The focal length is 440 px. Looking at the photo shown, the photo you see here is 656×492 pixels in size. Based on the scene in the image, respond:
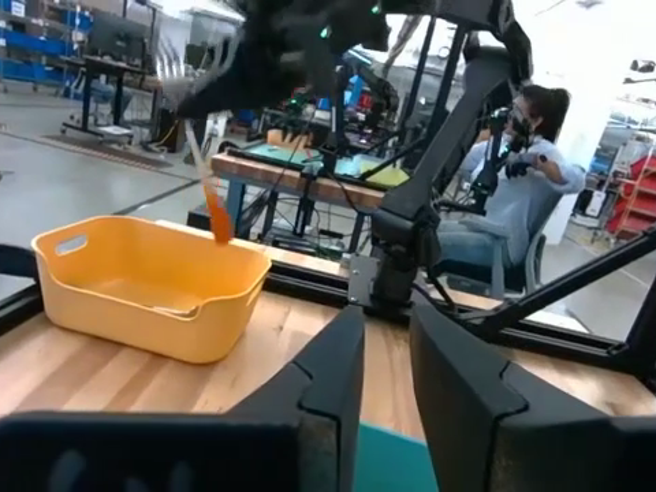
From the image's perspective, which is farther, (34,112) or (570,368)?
(34,112)

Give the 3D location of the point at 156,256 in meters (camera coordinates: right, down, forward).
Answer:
(-0.204, 0.012, 0.539)

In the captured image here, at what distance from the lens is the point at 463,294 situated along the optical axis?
736 mm

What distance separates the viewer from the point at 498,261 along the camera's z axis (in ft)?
6.077

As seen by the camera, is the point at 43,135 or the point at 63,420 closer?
the point at 63,420

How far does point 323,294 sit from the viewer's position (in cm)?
61.9

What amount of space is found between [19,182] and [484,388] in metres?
4.338

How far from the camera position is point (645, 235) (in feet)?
1.829

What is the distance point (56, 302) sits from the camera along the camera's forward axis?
41.8 cm

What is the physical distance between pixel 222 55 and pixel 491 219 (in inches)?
66.04

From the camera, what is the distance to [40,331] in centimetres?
42.2

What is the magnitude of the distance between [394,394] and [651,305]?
1.327 feet

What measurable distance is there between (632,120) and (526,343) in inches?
202.72

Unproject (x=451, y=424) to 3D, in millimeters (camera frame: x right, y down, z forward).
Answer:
(21, 30, 73)

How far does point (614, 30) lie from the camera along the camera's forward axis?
14.042 ft

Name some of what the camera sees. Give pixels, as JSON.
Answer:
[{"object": "seated person", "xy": [528, 163]}]

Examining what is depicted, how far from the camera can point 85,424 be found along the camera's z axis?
36 mm

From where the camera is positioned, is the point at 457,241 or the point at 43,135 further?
the point at 43,135
